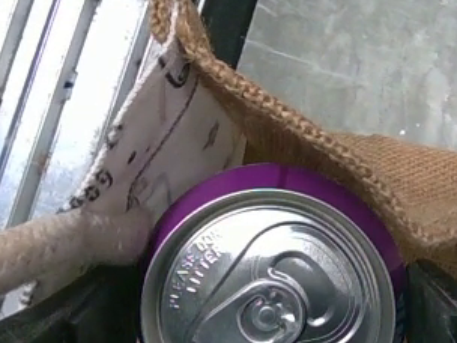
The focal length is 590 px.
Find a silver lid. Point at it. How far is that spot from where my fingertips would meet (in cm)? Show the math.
Where the fingertips would meet: at (287, 264), depth ≈ 14.9 cm
Silver lid: at (269, 303), depth ≈ 12.3 cm
Forward = object depth − fingertip depth = 12.3 − 14.9 = -2.6 cm
Right of the fingertips ≈ -0.3 cm
Down from the fingertips ≈ 0.5 cm
Straight-line distance = √(forward² + right² + down²) = √((-2.6)² + (-0.3)² + 0.5²) = 2.7 cm
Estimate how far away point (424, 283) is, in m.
0.128
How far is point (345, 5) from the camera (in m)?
0.270
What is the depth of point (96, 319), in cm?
10.4
